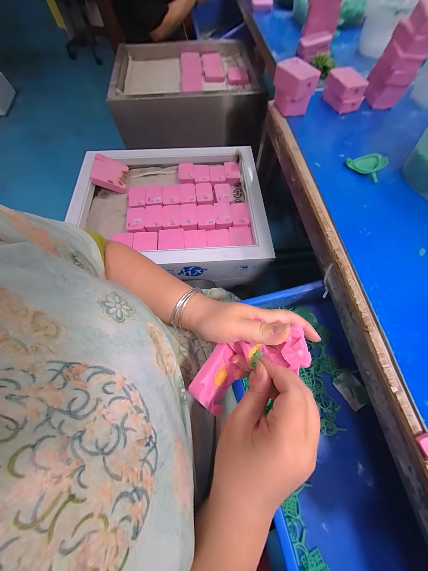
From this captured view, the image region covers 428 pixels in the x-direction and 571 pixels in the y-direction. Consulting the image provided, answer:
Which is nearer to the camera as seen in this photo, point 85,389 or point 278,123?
point 85,389

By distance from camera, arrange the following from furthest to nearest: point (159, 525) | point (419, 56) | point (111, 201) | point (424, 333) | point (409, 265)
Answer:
point (111, 201) → point (419, 56) → point (409, 265) → point (424, 333) → point (159, 525)

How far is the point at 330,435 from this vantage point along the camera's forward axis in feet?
0.91

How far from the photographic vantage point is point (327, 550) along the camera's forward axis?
23.6 centimetres

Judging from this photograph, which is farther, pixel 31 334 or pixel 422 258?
pixel 422 258

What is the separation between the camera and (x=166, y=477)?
12.9 centimetres

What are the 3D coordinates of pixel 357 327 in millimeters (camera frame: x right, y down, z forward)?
(177, 51, 222)

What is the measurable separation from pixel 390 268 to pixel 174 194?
489 mm

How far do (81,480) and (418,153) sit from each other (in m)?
0.51

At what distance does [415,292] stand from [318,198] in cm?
17.3

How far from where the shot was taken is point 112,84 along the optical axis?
57.3cm

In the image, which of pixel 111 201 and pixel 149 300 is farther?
pixel 111 201

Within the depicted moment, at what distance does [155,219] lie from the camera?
1.536 ft

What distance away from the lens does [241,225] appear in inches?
18.65

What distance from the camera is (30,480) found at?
0.323ft

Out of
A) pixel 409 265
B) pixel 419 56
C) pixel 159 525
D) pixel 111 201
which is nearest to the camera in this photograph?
pixel 159 525

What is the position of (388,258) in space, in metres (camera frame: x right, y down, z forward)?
(0.227, -0.035, 0.234)

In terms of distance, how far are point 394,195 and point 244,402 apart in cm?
36.6

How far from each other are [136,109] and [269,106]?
47.2 centimetres

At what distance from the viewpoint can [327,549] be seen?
0.24m

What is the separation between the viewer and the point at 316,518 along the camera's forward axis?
0.813ft

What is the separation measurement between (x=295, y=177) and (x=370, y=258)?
0.19m

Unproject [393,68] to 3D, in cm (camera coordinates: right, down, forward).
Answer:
(30.5, -36.7, 30.6)
